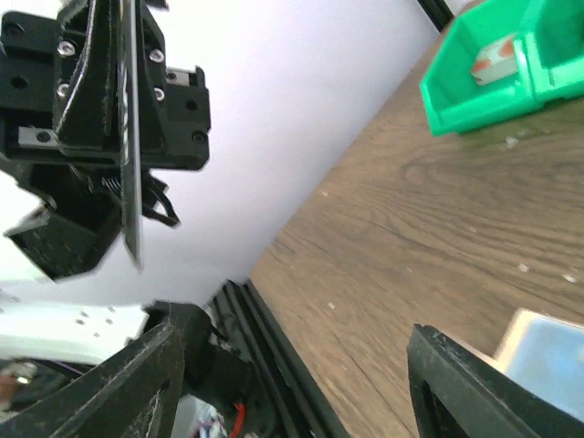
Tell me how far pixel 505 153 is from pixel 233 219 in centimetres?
49.6

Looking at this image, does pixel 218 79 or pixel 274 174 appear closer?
pixel 218 79

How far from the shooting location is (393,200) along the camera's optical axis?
1.549 ft

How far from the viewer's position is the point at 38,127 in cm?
17.6

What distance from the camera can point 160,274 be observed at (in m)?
0.700

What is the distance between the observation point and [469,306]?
0.965 feet

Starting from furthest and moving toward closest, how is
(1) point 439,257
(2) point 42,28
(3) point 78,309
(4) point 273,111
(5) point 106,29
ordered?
(4) point 273,111 → (3) point 78,309 → (1) point 439,257 → (2) point 42,28 → (5) point 106,29

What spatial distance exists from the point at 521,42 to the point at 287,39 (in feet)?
1.483

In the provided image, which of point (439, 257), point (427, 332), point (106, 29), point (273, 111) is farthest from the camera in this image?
point (273, 111)

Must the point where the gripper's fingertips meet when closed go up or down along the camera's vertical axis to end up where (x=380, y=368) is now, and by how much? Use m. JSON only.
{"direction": "down", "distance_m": 0.101}

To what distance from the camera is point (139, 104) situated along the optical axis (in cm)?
15.2

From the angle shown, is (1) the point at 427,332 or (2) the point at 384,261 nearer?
(1) the point at 427,332

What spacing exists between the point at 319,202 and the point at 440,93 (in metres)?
0.269

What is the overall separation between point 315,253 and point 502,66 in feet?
1.150

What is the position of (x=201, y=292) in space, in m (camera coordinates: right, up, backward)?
(-0.184, -0.152, -0.734)

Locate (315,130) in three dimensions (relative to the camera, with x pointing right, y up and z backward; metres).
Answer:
(0.052, 0.185, -0.743)

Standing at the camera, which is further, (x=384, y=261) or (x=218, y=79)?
(x=218, y=79)

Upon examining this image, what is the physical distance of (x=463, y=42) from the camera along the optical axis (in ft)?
1.575

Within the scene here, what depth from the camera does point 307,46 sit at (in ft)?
2.305

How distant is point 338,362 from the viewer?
363 mm

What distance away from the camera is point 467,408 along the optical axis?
69 mm

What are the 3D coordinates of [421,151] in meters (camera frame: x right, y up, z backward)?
(0.183, 0.094, -0.497)

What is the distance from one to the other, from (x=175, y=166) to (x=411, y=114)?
0.497m

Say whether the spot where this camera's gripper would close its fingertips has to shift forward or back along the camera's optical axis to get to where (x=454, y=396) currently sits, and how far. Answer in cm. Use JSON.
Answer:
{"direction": "back", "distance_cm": 2.2}

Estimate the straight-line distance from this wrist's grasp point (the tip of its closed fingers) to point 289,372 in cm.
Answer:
35.1

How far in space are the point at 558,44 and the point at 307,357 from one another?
0.419 m

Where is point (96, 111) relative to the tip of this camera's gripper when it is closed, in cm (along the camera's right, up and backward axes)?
(-8.4, 8.0, -5.4)
